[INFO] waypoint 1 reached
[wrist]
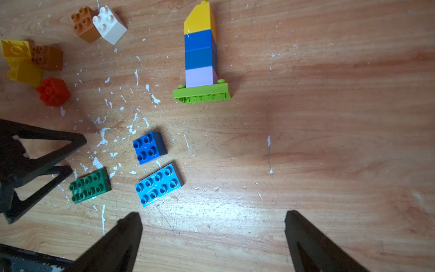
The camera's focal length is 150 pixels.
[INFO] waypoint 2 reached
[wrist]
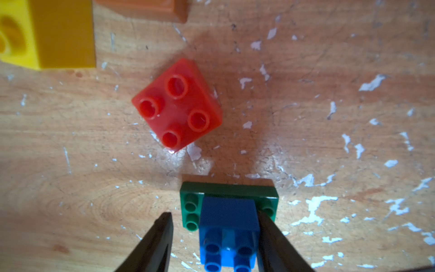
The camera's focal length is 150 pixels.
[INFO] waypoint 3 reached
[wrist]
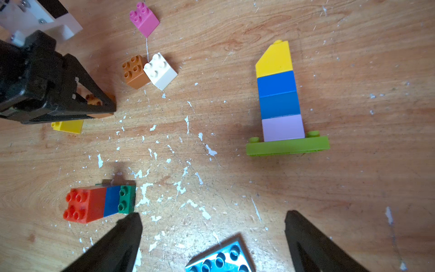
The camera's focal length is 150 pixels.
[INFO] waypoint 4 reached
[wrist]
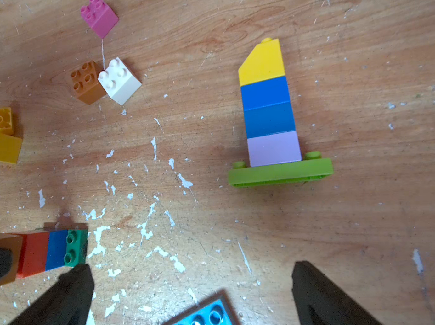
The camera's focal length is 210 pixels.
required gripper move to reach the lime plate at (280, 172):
right by 5.7 centimeters; up by 1.5 centimeters; forward by 5.6 centimeters
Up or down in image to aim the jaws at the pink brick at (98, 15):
up
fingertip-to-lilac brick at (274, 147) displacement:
right by 5.4 centimeters; up by 2.7 centimeters; forward by 6.7 centimeters
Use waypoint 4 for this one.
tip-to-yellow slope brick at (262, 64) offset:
right by 5.1 centimeters; up by 7.3 centimeters; forward by 10.6 centimeters
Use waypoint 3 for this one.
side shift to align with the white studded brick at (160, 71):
left by 7.1 centimeters
